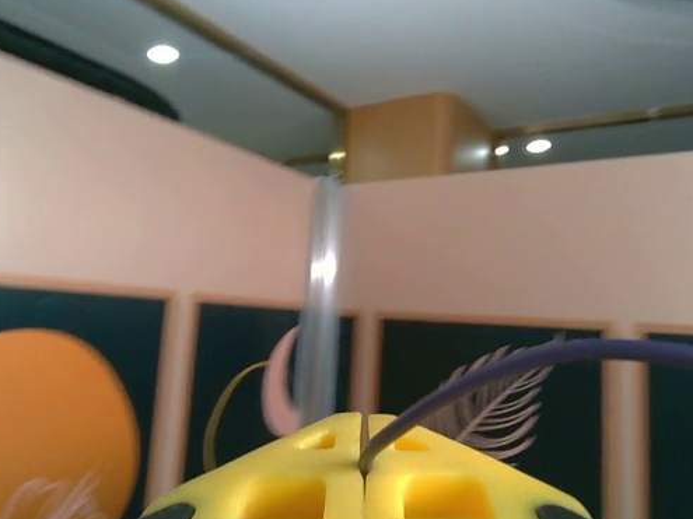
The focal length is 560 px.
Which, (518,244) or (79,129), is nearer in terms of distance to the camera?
(79,129)

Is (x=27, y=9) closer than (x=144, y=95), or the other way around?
(x=27, y=9)

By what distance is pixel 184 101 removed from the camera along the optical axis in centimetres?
341.2

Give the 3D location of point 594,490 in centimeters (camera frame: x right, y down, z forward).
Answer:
(28.6, 26.6, 63.8)

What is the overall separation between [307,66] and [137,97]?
3.580ft

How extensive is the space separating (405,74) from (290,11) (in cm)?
77.7

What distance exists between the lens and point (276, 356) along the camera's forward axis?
0.806m

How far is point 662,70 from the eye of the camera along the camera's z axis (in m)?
2.672

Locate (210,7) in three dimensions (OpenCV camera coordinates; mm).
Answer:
(-603, -1121, 2425)

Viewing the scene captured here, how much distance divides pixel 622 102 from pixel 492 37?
1064mm

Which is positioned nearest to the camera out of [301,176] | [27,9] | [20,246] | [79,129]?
[20,246]

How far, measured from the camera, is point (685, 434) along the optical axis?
0.594 m

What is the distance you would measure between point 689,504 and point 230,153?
2.201 feet

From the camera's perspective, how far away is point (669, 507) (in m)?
0.595

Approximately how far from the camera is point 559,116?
3.310 meters

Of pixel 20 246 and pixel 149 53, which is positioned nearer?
pixel 20 246

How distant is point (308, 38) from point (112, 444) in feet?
7.850

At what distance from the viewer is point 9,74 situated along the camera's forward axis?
0.499m

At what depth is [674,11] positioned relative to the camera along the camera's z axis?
7.206ft

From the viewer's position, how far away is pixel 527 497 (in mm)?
66

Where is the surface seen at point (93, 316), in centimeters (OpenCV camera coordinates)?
(-25.9, 5.8, 57.1)

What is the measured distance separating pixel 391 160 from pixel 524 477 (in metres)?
3.227

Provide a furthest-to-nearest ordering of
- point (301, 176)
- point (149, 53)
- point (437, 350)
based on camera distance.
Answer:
point (149, 53), point (301, 176), point (437, 350)
